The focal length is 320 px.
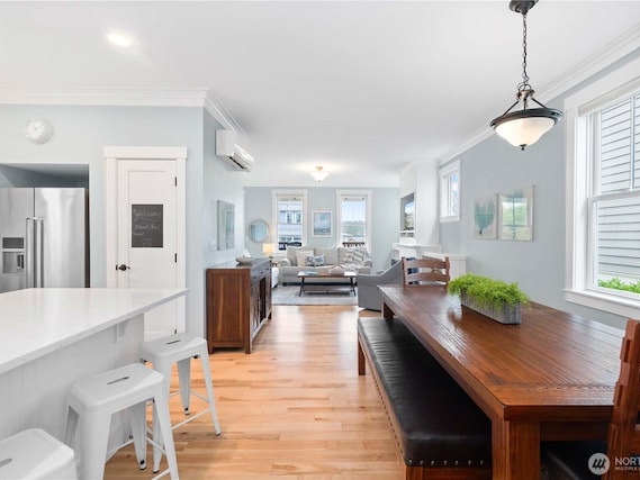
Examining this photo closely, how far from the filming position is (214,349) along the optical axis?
3.51 m

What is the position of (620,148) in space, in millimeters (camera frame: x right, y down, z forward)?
(2366, -716, 2444)

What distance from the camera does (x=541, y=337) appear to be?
1428 mm

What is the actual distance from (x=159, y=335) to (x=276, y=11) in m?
3.06

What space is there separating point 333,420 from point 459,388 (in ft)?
3.41

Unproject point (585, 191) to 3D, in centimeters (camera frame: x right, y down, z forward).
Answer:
(231, -42, 271)

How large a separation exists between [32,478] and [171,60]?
278 cm

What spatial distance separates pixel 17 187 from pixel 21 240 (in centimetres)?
71

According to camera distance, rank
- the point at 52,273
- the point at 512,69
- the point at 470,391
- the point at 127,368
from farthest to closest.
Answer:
1. the point at 52,273
2. the point at 512,69
3. the point at 127,368
4. the point at 470,391

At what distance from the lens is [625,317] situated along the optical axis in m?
2.26

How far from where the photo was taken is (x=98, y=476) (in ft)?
3.99

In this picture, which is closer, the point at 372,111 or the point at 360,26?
the point at 360,26

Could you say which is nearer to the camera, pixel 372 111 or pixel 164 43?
pixel 164 43

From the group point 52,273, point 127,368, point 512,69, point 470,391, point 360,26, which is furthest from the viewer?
point 52,273

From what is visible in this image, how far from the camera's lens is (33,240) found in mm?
3326

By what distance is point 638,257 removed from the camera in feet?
7.53

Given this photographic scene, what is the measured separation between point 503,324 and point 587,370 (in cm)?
58

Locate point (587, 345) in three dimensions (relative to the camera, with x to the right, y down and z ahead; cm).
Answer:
(113, 45, 132)

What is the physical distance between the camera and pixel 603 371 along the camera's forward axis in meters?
1.06

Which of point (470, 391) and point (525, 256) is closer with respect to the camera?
point (470, 391)

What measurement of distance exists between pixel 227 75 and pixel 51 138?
198cm

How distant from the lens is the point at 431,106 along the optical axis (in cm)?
351

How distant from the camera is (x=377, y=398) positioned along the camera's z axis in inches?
97.6
